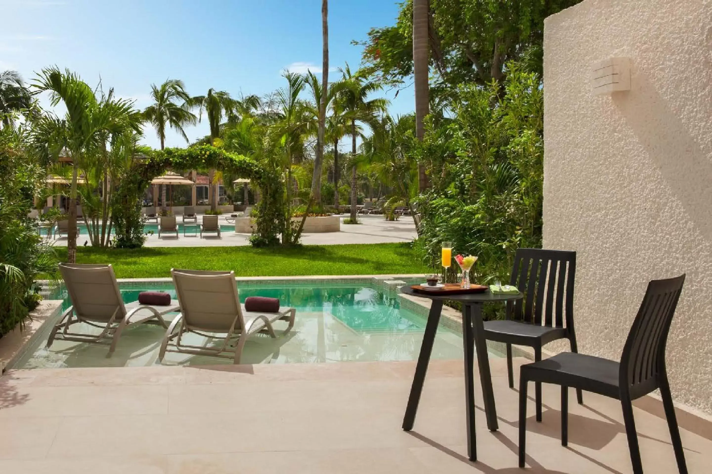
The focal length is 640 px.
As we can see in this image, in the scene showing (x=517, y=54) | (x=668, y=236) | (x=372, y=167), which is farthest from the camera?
(x=372, y=167)

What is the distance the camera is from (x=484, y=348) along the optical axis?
11.3 feet

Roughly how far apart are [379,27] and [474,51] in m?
3.38

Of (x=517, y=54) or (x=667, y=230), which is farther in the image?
(x=517, y=54)

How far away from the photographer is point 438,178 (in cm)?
825

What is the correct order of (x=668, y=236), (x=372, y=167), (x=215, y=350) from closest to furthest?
(x=668, y=236), (x=215, y=350), (x=372, y=167)

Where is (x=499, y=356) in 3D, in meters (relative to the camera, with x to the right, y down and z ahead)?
(1.36, 1.13, 6.10)

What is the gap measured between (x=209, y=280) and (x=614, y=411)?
10.6 ft

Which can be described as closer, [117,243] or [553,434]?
[553,434]

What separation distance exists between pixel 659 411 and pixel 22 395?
394cm

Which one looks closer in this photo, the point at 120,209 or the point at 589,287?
the point at 589,287

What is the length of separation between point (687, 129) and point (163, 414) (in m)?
3.44

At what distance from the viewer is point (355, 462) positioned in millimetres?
3070

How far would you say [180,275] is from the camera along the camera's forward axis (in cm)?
542

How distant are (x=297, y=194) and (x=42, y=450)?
22.2m

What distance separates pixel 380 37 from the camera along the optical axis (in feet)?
58.6

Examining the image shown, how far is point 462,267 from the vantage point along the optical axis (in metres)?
3.79

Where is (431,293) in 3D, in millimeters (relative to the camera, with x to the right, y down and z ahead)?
(402, 300, 3434)

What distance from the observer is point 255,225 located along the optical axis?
20.8 m

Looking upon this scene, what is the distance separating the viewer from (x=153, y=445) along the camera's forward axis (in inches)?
129

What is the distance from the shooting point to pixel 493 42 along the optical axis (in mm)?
14094

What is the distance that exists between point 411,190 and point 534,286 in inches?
787

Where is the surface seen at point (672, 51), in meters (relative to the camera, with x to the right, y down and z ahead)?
(1.86, -1.09, 3.79)
